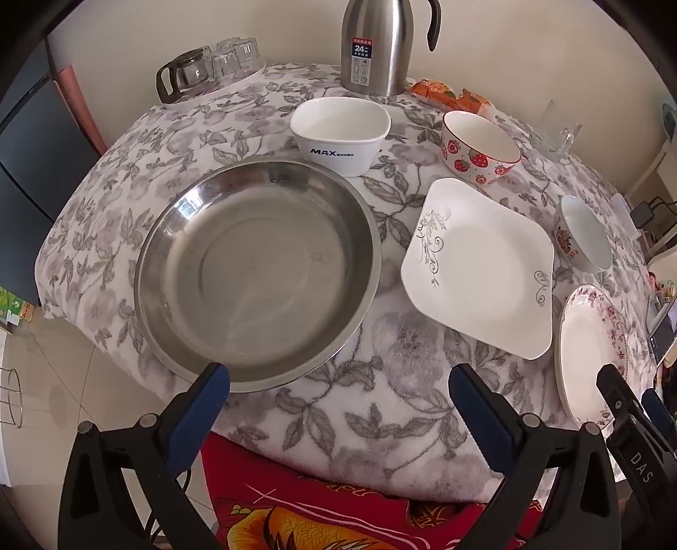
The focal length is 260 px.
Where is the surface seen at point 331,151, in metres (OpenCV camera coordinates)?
(-0.006, -0.143, 0.238)

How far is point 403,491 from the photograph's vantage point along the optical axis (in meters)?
0.163

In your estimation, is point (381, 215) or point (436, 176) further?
point (436, 176)

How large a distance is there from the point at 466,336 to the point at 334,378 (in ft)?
0.410

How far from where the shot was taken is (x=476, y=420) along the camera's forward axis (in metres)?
0.078

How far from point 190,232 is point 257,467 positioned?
0.244m

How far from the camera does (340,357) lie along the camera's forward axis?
209 millimetres

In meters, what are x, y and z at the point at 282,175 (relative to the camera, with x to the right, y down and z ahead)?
(-0.059, -0.126, 0.260)

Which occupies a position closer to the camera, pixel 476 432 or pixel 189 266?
pixel 476 432

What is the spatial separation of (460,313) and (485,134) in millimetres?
278

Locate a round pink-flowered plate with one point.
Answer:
(588, 351)

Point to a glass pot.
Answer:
(207, 68)

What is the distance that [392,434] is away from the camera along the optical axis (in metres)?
0.185

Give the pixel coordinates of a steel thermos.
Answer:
[377, 42]

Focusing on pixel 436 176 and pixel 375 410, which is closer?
pixel 375 410

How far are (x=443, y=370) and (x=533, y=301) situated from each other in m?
0.128

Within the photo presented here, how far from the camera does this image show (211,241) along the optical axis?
25.1 cm

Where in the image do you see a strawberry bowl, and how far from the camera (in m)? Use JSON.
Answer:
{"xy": [480, 146], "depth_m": 0.304}

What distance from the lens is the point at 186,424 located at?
66mm

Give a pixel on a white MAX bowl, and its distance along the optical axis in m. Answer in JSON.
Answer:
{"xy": [343, 133], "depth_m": 0.308}

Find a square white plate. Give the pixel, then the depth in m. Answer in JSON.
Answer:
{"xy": [482, 267], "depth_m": 0.238}

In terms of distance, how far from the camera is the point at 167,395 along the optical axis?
0.619ft

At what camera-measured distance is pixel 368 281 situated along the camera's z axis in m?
0.200
